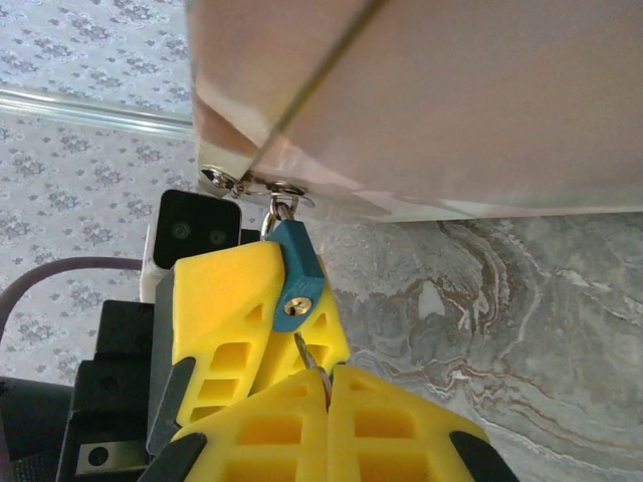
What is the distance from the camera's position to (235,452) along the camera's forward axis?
6.0 cm

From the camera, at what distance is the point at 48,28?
555 millimetres

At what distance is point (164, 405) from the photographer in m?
0.107

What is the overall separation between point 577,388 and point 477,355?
0.140ft

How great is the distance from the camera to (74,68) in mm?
637

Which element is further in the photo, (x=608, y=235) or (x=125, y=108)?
(x=125, y=108)

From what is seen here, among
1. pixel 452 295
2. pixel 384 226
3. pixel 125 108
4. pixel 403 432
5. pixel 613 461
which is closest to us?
pixel 403 432

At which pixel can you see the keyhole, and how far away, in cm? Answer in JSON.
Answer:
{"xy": [293, 307], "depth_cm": 10.9}

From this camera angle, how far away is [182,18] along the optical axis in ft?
1.715

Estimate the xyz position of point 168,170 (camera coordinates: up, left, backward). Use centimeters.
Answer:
(13.5, 29.9, -75.3)

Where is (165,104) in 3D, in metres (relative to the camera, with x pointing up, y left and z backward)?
(0.252, 0.294, -0.724)

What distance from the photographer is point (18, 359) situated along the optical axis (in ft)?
1.983

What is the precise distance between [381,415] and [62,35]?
71.2 cm

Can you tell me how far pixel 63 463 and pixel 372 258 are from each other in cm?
18.2

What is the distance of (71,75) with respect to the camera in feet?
2.146

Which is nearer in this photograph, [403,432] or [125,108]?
[403,432]

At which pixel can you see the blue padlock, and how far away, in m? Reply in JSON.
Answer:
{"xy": [294, 266], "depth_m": 0.106}

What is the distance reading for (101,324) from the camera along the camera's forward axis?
0.151m

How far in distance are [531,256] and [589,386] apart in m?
0.042

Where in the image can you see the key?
[307, 357]
